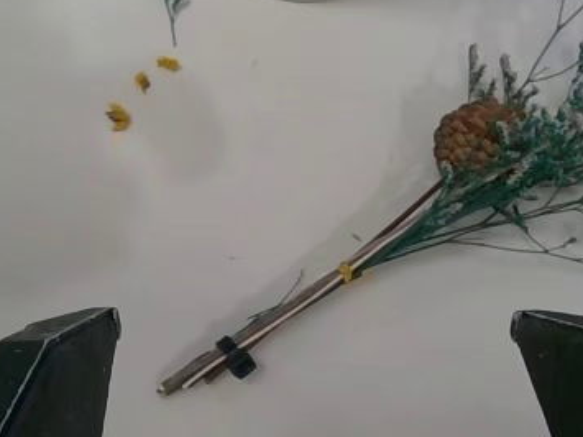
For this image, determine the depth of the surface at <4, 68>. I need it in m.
The surface at <4, 68> sits about 0.245 m away.
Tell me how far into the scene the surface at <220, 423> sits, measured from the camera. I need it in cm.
It's about 22.1 cm away.
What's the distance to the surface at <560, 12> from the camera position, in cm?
The camera is 36.2 cm from the surface at <560, 12>.
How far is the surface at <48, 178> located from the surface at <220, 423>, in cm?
Roughly 10.7 cm in a straight line.
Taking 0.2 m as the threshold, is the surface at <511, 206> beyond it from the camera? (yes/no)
yes
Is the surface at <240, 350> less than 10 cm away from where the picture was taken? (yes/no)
no
